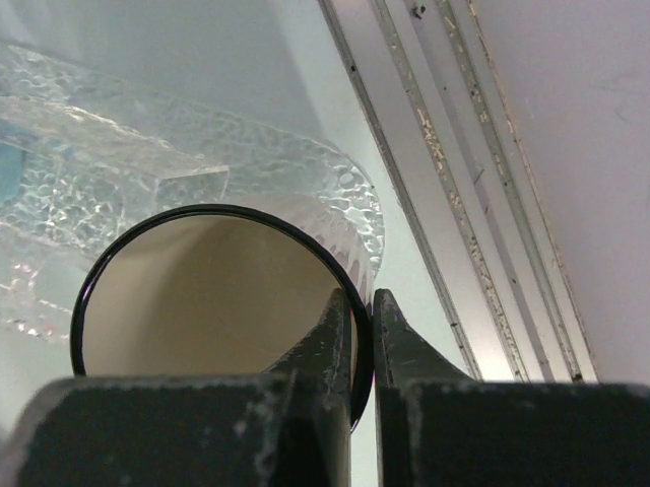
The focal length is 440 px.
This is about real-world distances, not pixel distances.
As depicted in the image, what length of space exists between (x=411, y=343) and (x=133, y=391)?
0.221 ft

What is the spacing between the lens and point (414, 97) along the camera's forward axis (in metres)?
0.262

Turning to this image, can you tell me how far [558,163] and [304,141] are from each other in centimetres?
14.4

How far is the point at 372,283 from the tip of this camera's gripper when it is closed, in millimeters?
110

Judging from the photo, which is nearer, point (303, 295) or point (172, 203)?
point (303, 295)

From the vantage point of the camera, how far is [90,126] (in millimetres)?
274

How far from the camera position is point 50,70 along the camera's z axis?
273 millimetres

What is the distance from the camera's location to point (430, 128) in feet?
0.869

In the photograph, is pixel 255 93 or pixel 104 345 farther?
pixel 255 93

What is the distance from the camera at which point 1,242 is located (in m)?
0.300

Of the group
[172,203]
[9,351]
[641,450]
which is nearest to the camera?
[641,450]

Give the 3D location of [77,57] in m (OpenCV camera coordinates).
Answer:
(-0.144, -0.109, 0.268)

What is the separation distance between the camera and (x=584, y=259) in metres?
0.249

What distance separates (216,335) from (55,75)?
0.202 metres

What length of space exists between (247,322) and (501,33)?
21.0cm

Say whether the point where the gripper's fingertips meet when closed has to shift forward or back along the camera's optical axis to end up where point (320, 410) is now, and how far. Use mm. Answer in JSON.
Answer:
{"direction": "back", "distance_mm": 103}

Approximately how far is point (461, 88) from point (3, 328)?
34.7 cm

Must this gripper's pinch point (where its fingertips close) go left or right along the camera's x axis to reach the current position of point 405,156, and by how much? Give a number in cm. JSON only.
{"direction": "right", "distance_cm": 3.7}

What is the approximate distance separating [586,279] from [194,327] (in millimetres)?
229

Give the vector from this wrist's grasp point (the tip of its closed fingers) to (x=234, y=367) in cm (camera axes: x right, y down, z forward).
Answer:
(-4.9, 3.2, 2.9)

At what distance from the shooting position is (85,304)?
0.441 feet

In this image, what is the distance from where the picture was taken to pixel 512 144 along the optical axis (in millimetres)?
275

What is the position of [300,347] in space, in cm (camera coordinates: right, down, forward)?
(-0.5, 2.2, 9.3)

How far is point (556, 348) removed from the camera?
0.290 m

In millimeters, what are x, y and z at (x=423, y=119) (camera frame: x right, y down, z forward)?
(61, -76, 264)

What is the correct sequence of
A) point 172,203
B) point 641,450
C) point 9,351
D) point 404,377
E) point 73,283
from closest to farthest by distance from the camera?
point 641,450 < point 404,377 < point 172,203 < point 73,283 < point 9,351
